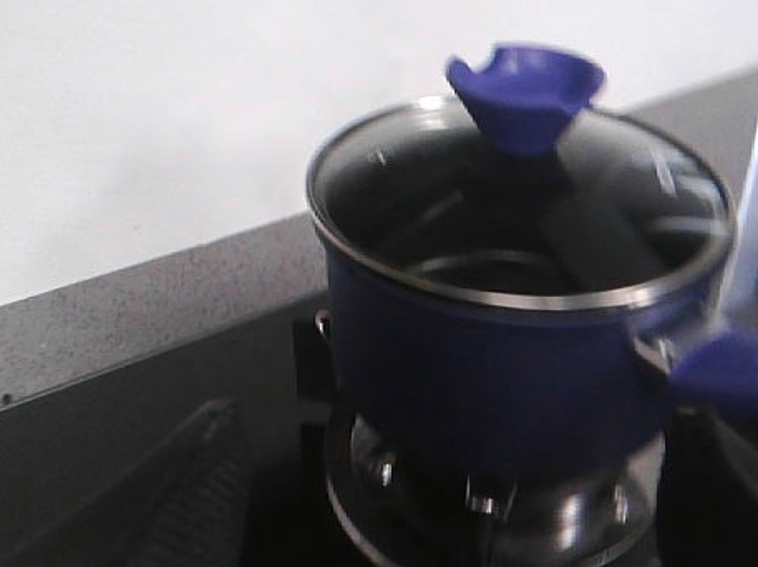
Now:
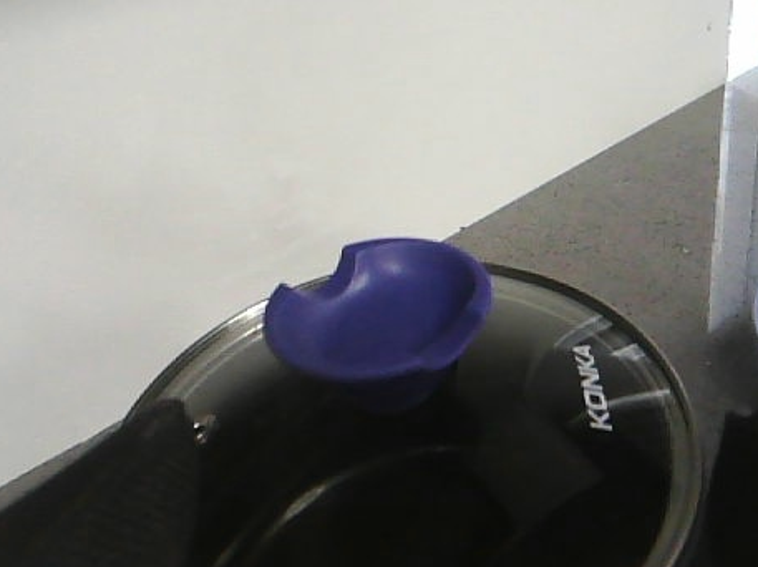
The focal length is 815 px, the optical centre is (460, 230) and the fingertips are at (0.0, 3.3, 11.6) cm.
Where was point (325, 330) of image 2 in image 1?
[488, 82]
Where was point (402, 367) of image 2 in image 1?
[545, 100]
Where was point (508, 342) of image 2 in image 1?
[601, 146]
